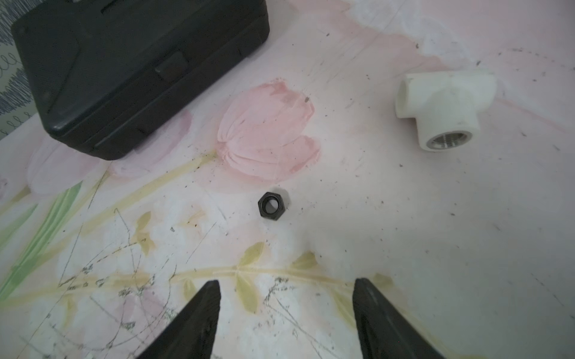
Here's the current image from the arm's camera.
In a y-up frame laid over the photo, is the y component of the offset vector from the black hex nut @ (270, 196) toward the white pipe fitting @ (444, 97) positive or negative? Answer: Positive.
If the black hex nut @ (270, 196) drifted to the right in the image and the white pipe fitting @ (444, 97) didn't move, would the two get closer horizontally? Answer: Yes.
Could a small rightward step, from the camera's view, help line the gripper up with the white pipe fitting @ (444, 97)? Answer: Yes.
